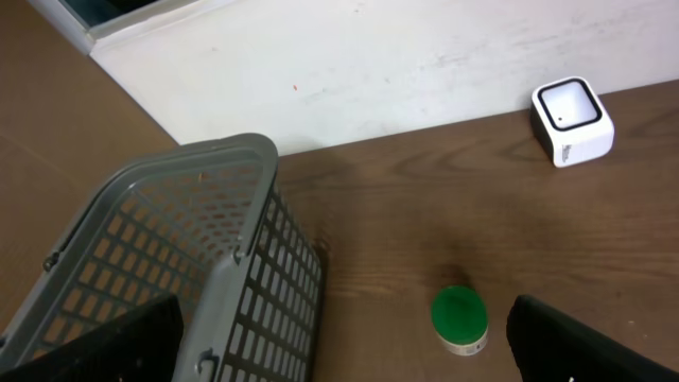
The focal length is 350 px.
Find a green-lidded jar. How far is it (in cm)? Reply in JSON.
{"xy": [458, 308], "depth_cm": 41.6}
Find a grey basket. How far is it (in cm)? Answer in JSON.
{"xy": [185, 229], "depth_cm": 57.8}
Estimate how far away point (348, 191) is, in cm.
69.0
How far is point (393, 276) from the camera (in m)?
0.55
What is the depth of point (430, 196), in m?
0.62
